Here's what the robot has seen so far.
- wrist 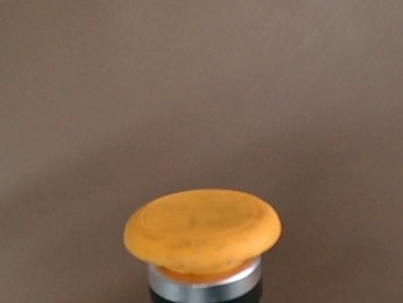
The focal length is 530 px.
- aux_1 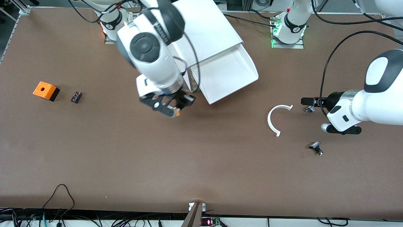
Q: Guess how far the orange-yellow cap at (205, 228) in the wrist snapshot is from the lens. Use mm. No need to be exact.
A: 138 millimetres
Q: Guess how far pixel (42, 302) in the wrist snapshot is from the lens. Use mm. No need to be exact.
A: 509 millimetres
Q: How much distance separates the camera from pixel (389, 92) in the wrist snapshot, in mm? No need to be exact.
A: 430 millimetres
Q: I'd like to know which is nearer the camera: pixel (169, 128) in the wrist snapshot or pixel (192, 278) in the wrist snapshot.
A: pixel (192, 278) in the wrist snapshot
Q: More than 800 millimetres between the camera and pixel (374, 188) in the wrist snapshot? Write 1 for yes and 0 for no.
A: 0
